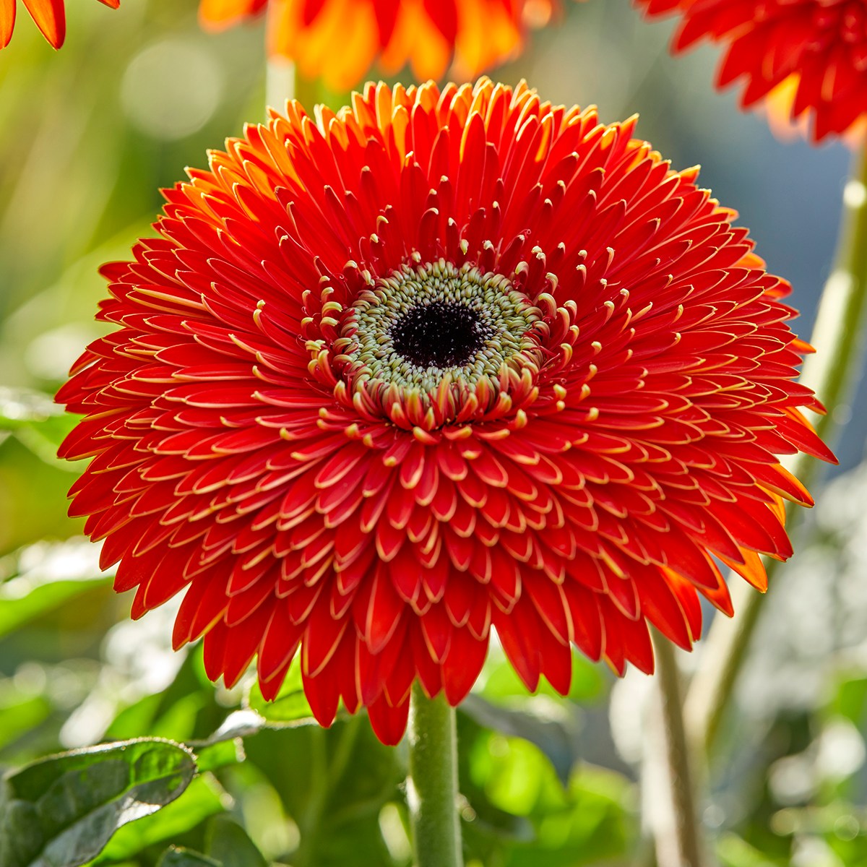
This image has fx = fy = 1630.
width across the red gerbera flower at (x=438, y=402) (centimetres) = 9.1
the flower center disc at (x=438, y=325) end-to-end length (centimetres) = 2.7
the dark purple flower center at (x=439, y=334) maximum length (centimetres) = 1.5
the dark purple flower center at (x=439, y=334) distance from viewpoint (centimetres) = 23.8
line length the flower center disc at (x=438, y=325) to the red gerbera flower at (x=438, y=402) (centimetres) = 2.6
